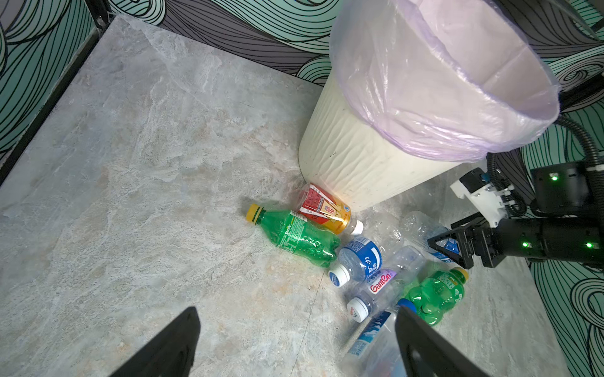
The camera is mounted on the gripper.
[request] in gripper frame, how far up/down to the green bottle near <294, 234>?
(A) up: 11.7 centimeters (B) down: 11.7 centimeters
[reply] B
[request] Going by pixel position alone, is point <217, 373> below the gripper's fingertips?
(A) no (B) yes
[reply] B
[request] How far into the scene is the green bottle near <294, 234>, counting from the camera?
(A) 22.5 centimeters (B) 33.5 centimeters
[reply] B
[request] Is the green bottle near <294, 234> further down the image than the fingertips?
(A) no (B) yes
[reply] A
